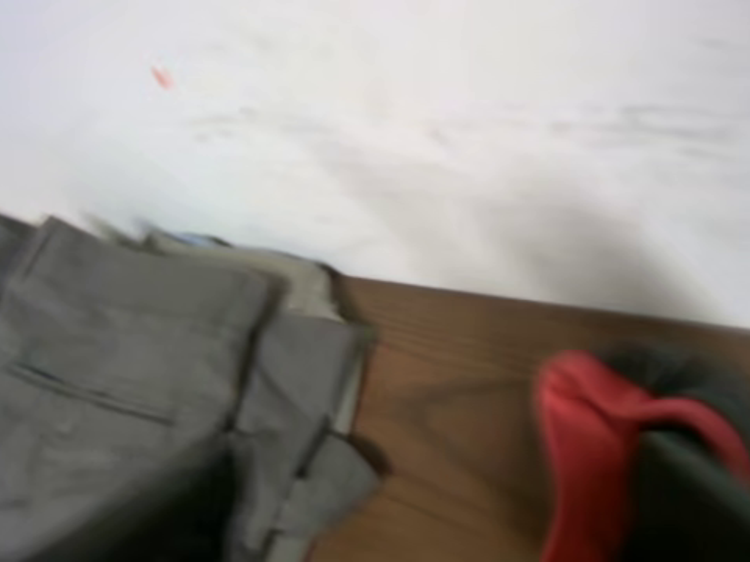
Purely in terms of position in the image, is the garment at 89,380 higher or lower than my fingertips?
higher
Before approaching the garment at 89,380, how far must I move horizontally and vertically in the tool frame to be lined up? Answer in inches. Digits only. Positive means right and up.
(-8.4, -4.5)
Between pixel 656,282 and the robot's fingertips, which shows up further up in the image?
pixel 656,282
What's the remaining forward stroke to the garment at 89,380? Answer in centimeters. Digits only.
17.6
